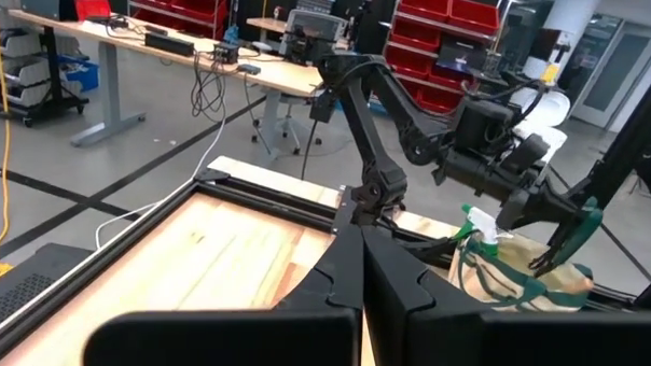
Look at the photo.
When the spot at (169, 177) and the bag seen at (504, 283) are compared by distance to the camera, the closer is the bag seen at (504, 283).
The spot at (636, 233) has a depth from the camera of 3.17m.
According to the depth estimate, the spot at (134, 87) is 3.46m from the camera.
